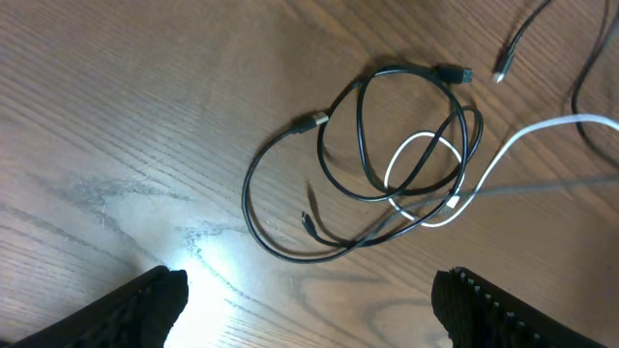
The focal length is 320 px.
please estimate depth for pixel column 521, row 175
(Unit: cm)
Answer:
Approximately 34.7 cm.
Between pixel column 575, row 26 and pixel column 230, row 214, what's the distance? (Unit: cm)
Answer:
39.6 cm
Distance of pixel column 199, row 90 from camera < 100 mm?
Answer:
No.
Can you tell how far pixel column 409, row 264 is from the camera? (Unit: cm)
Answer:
About 34.4 cm.
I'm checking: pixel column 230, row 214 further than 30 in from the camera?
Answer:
No.
